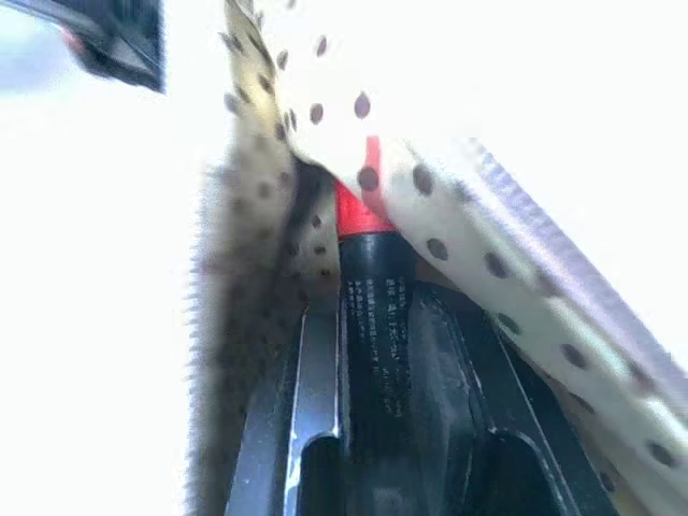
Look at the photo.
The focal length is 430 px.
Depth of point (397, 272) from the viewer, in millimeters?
82 mm.
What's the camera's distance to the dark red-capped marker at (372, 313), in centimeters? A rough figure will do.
Somewhere near 8 cm.
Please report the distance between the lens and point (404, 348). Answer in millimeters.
Roughly 81 mm from the viewpoint.
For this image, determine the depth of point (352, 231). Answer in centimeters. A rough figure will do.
Approximately 8 cm.
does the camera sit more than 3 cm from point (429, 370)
Yes
